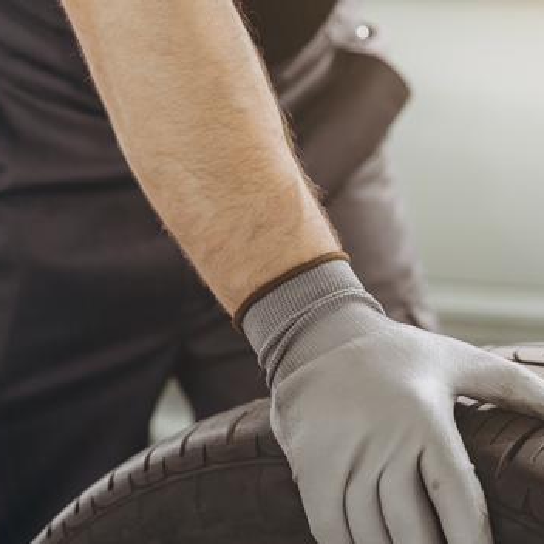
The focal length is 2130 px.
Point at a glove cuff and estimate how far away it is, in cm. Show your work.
Location: (308, 317)
Endpoints: (254, 348), (362, 288)
Size in the image = sqrt((362 - 254)^2 + (348 - 288)^2) = 124 px
Actual size: about 7.2 cm
Depth = focal length * actual size / size in the image = 2130 * 7.2 / 124 = 123.7 cm
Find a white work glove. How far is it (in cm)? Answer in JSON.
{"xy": [384, 436], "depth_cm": 117.6}
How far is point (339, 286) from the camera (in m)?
1.252
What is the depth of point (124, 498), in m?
1.314
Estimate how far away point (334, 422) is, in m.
1.193
